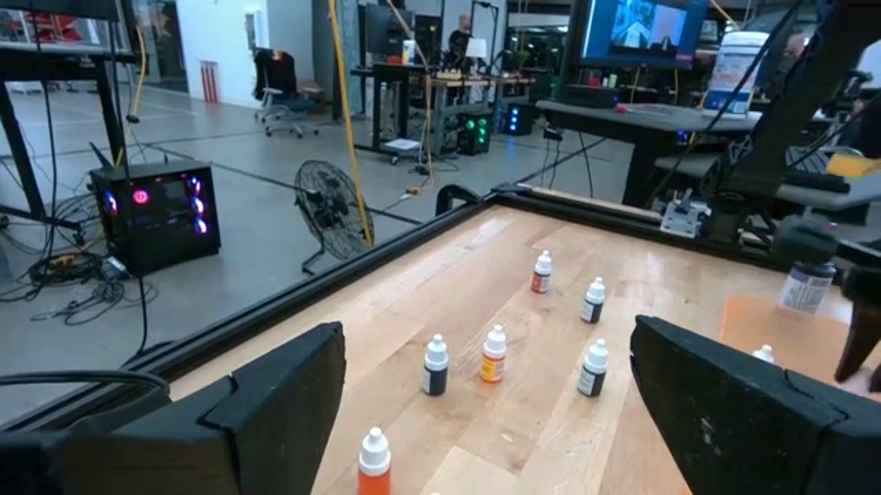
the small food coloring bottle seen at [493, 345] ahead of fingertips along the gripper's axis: 21.7 centimetres
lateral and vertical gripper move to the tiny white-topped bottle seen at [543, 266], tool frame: right: 10.2 centimetres / down: 13.5 centimetres
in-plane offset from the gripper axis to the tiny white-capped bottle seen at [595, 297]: right: 14.4 centimetres / down: 14.5 centimetres
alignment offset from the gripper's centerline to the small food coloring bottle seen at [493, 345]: right: 2.9 centimetres / down: 13.9 centimetres
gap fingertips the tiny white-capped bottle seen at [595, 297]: 38.0 centimetres
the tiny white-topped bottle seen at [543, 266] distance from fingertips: 41.8 centimetres
